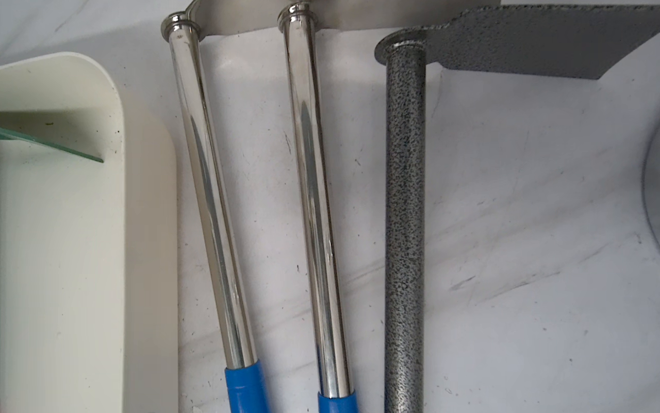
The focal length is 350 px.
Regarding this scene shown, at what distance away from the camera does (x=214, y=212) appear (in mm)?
239

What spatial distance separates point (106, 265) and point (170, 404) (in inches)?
4.68

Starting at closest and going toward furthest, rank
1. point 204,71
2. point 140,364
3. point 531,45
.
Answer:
point 140,364 → point 531,45 → point 204,71

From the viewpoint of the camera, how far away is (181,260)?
0.843ft

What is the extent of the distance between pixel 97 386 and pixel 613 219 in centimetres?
37.6

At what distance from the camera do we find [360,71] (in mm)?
262

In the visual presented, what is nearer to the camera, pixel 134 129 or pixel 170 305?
pixel 134 129

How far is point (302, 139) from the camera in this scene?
0.236m

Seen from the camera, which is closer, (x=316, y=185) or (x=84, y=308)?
(x=316, y=185)

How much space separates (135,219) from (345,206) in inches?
5.46

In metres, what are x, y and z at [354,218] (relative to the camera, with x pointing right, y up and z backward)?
(0.015, -0.009, -0.250)

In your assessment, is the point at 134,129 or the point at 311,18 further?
the point at 311,18

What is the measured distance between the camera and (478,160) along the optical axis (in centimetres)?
24.5

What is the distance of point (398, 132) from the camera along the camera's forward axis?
0.215 meters

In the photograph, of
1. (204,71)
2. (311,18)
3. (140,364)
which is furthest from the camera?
(204,71)

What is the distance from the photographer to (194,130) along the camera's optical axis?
24.6cm

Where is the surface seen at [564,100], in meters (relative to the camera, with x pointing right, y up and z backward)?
(0.142, 0.059, -0.244)

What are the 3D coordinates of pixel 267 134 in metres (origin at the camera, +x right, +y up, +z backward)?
(-0.049, 0.050, -0.265)

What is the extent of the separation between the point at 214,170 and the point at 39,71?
0.131 m

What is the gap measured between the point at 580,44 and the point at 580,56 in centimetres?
1.4

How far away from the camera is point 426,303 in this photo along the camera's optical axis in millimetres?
235

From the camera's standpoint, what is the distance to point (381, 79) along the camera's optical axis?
26.0 centimetres

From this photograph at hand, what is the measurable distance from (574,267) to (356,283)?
0.129m
